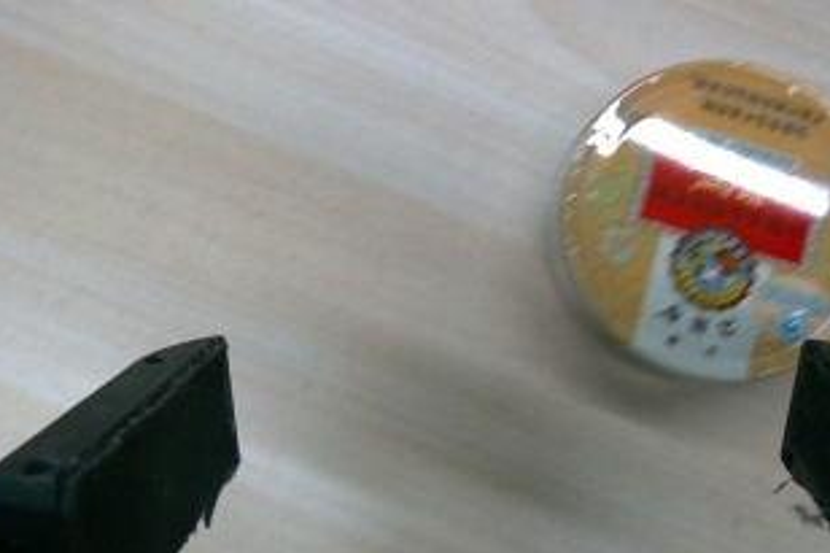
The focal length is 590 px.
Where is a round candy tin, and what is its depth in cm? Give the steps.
Position in the image: (718, 244)
Edges: (684, 374), (760, 68)
Span in the image = sqrt((760 - 684)^2 + (374 - 68)^2) = 315 px
Actual span: about 6.5 cm
Depth = focal length * actual span / span in the image = 590 * 6.5 / 315 = 12.2 cm
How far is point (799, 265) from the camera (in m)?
0.12
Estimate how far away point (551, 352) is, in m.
0.15
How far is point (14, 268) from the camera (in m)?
0.14
